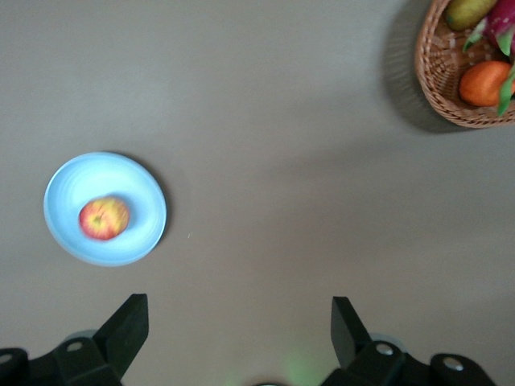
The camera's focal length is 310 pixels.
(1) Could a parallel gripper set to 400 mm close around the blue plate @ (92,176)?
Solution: Yes
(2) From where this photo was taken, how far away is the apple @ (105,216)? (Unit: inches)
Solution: ~19.3 in
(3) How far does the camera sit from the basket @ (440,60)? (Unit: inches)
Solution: ~20.2 in
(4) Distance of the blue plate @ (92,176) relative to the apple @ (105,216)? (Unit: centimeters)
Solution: ~8.6 cm
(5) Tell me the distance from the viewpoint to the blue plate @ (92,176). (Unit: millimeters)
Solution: ~527 mm
